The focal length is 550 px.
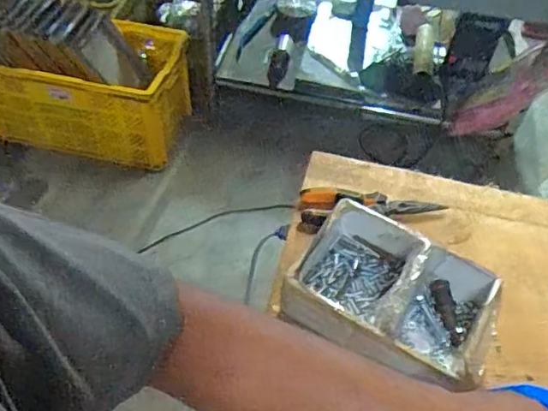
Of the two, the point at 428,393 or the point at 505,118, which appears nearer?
the point at 428,393

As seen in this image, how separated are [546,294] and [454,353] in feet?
0.563

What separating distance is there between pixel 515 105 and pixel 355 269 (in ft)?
3.776

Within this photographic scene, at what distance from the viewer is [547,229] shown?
30.32 inches

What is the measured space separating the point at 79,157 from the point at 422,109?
3.759 feet

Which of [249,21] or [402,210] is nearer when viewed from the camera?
[402,210]

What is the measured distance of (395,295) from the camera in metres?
0.597

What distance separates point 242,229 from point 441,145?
707 mm

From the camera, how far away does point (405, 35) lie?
1.836 meters

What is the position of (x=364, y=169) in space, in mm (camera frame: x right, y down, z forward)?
(138, -54, 827)

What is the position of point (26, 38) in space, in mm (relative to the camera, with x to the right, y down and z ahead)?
(-698, -471, 1566)

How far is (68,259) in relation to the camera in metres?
0.325

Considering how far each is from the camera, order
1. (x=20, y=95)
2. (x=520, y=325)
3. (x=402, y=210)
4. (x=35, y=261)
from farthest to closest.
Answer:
(x=20, y=95), (x=402, y=210), (x=520, y=325), (x=35, y=261)

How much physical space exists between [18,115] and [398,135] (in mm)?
1210

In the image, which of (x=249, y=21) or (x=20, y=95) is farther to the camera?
(x=249, y=21)

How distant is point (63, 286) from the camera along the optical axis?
318 millimetres

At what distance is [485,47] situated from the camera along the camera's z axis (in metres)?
1.727

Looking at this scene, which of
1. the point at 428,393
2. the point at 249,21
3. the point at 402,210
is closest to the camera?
the point at 428,393

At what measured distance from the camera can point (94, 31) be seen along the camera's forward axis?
1.720 m

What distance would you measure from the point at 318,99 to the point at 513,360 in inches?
48.45

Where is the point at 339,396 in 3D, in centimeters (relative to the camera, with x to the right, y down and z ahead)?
(4.8, 14.1, 40.0)

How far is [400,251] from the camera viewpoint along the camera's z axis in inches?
26.97

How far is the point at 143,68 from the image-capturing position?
5.814 feet
